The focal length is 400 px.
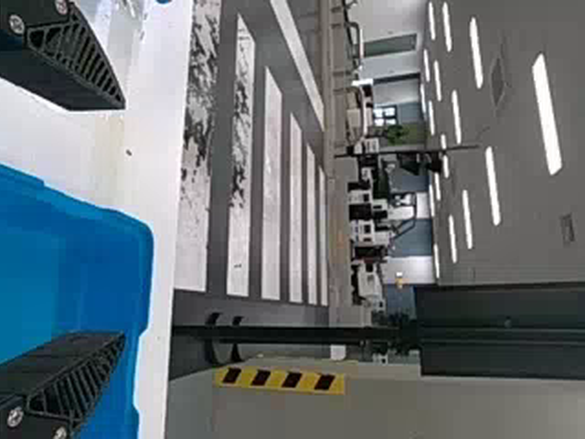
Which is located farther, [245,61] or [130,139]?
[245,61]

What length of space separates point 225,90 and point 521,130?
357.8cm

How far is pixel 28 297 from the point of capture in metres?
0.372

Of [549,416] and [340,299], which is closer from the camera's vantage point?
[549,416]

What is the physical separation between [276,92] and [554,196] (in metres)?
2.943

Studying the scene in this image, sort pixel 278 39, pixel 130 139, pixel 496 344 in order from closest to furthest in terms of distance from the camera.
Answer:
pixel 130 139 → pixel 496 344 → pixel 278 39

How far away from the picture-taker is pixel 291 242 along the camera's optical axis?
4474 mm

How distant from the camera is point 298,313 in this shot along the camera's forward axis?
15.106 feet

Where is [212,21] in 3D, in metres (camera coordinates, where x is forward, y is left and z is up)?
(2.694, 0.551, 1.372)

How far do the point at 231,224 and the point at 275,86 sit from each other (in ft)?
6.581

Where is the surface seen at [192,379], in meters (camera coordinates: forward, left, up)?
(2.113, 0.541, -0.866)

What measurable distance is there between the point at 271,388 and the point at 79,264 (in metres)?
2.074

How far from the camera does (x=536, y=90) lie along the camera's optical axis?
4240 millimetres

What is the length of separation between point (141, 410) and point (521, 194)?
5091mm

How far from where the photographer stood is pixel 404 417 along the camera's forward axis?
2085 mm

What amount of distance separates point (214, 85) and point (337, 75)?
185.33 inches

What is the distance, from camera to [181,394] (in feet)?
6.587

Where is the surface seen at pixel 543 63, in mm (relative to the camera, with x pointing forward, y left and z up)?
(4056, -2486, 1554)

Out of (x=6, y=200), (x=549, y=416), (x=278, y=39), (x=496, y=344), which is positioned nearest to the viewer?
(x=6, y=200)

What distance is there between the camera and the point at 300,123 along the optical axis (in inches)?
208.97

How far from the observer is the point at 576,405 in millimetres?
1920

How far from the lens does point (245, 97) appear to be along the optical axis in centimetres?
325.2

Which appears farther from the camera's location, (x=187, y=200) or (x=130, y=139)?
(x=187, y=200)
